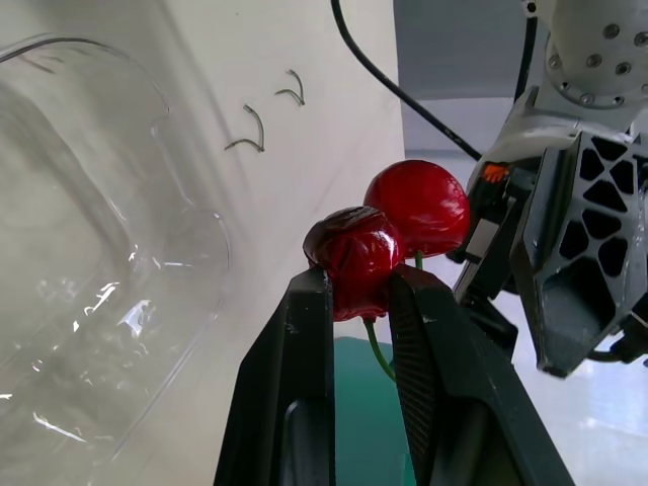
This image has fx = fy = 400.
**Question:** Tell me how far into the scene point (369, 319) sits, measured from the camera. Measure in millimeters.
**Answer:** About 106 millimetres.

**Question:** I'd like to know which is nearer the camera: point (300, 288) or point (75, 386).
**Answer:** Point (300, 288).

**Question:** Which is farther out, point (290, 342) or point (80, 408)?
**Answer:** Point (80, 408).

